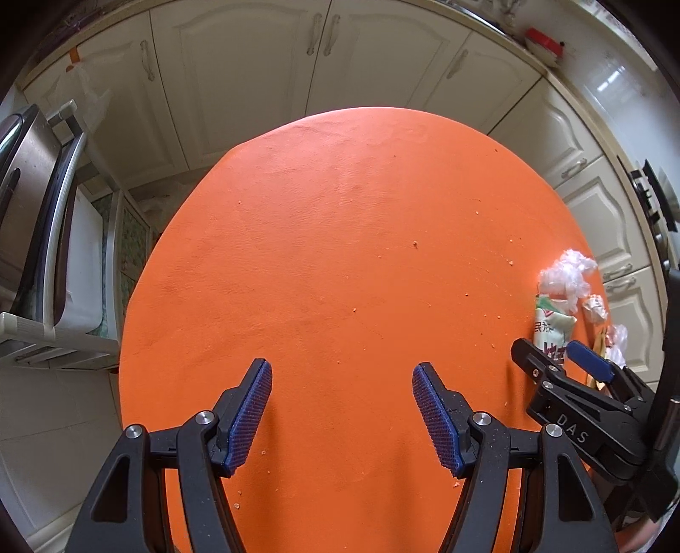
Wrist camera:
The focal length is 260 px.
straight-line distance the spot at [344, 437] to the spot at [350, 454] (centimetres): 1.3
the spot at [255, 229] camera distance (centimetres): 18.6
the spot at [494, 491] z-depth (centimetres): 4.5
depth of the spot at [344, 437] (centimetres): 15.9
